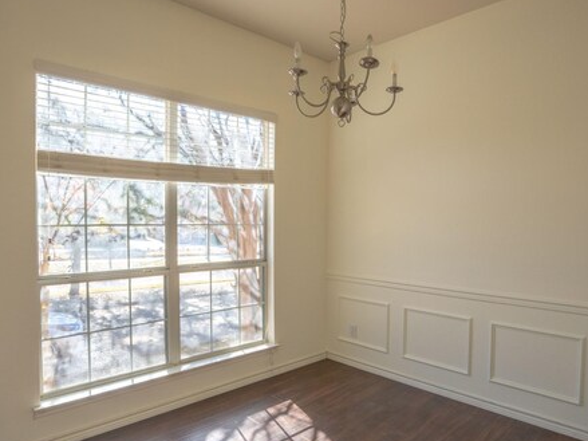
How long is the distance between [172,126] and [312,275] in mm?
1903

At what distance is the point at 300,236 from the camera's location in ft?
13.0

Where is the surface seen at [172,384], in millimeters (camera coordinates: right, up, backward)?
(-895, -1231, -3128)

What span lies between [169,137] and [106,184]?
0.55m

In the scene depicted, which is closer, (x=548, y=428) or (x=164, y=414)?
(x=548, y=428)

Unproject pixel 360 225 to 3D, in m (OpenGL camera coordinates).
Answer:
(0.66, -0.06, -3.86)

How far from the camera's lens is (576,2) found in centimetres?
249

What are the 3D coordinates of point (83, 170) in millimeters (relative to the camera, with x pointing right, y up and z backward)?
(-1309, 308, -2742)

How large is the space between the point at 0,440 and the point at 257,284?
6.40ft

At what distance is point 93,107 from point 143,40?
2.00ft

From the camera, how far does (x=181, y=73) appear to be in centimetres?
316

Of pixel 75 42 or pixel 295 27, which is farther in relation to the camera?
pixel 295 27

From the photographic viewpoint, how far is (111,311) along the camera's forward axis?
294 centimetres

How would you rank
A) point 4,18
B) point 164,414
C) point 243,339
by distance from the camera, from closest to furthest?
1. point 4,18
2. point 164,414
3. point 243,339

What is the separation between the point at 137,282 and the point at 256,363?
1.28 metres

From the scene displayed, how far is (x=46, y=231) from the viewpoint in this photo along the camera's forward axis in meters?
2.71

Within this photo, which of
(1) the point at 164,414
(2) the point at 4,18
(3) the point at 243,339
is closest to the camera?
(2) the point at 4,18

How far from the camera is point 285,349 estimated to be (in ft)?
12.6

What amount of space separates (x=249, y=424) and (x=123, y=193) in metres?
1.83

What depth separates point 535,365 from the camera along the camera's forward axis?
2.67 meters

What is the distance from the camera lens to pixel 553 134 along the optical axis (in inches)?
102

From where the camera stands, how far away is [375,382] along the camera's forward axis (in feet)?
11.5

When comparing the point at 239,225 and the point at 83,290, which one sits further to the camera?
the point at 239,225
